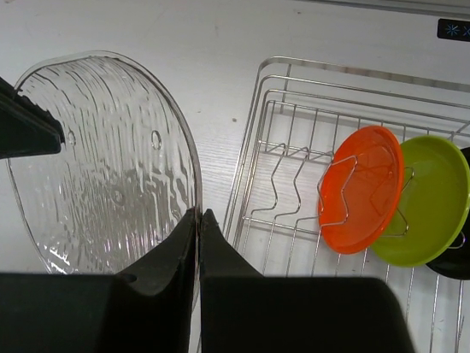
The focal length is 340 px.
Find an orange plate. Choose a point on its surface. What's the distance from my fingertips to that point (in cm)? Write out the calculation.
Where the fingertips would meet: pixel (200, 217), depth ≈ 14.9 cm
Orange plate: pixel (371, 187), depth ≈ 36.2 cm
Forward = object depth - fingertip depth = 36.2 - 14.9 = 21.3 cm
Right of the fingertips ≈ 17.7 cm
Down from the fingertips ≈ -0.9 cm
Straight-line distance = √(forward² + right² + down²) = √(21.3² + 17.7² + (-0.9)²) = 27.7 cm
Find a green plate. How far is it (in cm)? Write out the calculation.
Pixel: (435, 198)
Edges: (408, 266), (446, 139)
Size in the image = √((446 - 408)² + (266 - 139)²) = 133 px
Actual size ≈ 13.9 cm
Distance = focal length × actual size / size in the image = 340 × 13.9 / 133 = 35.5 cm
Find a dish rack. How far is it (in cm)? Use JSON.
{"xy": [308, 106], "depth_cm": 49.2}
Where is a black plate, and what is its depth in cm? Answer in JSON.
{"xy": [466, 262], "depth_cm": 34.3}
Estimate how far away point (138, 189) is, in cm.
19.3
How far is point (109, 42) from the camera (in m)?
0.551
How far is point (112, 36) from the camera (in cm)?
55.3
